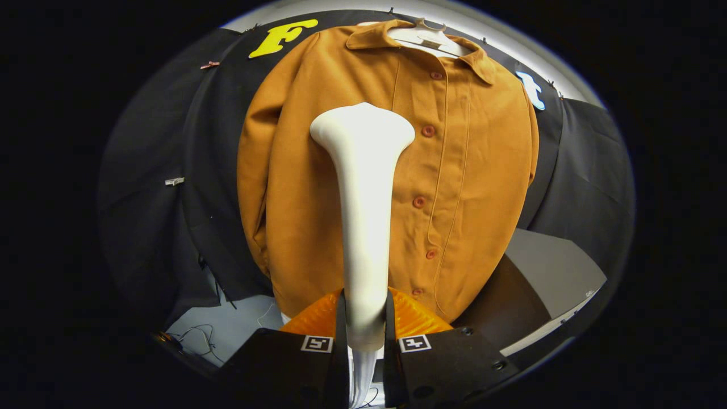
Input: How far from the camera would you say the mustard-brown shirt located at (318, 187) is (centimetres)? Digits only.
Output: 20.1
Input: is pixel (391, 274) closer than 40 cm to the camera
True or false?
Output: true
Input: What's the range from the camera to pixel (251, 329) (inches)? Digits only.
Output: 31.4
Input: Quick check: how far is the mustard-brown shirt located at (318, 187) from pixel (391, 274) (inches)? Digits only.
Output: 6.2
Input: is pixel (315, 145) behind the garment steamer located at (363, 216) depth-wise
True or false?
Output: true
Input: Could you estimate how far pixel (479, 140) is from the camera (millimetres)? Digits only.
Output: 187
